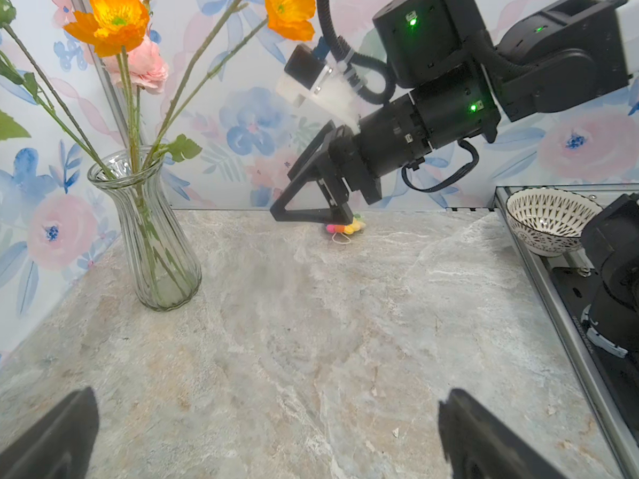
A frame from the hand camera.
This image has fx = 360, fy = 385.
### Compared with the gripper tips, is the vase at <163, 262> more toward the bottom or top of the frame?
top

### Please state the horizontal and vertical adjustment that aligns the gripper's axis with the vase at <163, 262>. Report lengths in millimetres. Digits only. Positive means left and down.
(+143, +213)

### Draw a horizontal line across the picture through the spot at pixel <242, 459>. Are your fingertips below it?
no

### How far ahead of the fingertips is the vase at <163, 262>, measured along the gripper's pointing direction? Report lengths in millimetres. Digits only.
362

